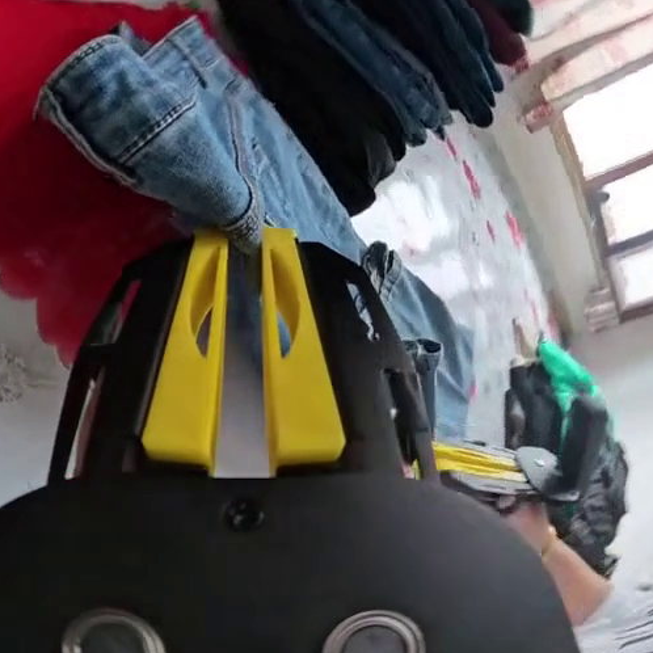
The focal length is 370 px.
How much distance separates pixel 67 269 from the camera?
0.19 metres

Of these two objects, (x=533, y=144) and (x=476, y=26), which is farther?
(x=533, y=144)

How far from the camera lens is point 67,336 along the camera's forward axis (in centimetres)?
19.2

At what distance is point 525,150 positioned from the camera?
1562 mm

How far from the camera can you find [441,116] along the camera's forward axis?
46.3 centimetres

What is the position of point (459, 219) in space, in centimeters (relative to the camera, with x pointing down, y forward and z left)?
(-25.6, 90.6, -35.0)

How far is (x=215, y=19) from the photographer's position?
31.7cm

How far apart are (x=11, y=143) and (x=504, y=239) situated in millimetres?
1475

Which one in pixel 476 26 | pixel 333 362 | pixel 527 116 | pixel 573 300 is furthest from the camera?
pixel 573 300

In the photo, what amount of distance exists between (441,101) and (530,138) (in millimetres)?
1458

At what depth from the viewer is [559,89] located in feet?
3.86

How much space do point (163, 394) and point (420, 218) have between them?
2.266 ft

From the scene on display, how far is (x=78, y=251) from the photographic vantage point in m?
0.20

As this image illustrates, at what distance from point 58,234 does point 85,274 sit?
0.03m

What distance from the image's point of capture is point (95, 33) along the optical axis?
18.6 centimetres

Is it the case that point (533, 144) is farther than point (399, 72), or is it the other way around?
point (533, 144)

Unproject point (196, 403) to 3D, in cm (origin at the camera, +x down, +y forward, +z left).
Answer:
(1.6, 7.1, 2.5)

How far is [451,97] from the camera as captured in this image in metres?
0.44

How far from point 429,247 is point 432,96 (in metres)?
0.31

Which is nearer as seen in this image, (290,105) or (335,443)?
(335,443)

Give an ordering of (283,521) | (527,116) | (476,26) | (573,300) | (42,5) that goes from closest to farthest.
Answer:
(283,521) < (42,5) < (476,26) < (527,116) < (573,300)

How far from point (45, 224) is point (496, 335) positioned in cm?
99.6

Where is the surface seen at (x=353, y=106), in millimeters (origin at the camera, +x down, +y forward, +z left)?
(-263, 399, -42)
